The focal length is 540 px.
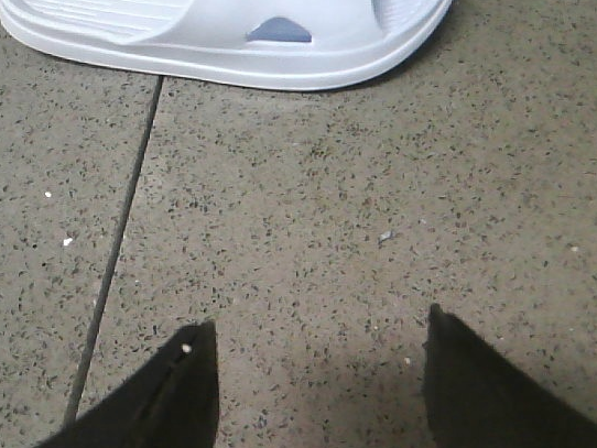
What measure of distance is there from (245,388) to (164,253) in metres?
0.069

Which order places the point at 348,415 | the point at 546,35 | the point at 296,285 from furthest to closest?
the point at 546,35, the point at 296,285, the point at 348,415

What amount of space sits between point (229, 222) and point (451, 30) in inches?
6.33

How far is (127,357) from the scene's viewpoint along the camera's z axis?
22.3cm

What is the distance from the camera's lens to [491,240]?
23.8 centimetres

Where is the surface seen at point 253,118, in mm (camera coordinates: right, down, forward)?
(-22, -53, 272)

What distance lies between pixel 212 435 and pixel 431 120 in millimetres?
200

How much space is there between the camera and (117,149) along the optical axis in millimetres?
267

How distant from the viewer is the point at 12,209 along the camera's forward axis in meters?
0.255

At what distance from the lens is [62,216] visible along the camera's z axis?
25.2cm

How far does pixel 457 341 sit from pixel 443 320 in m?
0.010

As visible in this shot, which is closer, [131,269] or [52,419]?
[52,419]

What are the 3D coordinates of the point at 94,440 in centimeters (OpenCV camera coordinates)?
(-2.7, 2.9, 7.3)

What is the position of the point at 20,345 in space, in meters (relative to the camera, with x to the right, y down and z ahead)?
(-0.114, 0.049, 0.227)

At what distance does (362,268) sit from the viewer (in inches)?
9.25

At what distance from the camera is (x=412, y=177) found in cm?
25.3

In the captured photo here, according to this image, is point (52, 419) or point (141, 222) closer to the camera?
point (52, 419)

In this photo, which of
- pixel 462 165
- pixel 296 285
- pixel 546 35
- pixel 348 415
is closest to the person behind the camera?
pixel 348 415

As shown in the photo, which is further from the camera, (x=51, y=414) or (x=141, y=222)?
(x=141, y=222)

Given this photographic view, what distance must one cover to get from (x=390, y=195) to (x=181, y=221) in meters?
0.097

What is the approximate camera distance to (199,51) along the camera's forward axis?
0.864ft

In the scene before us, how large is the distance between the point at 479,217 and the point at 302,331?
9.5 centimetres

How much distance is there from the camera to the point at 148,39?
26.2 cm
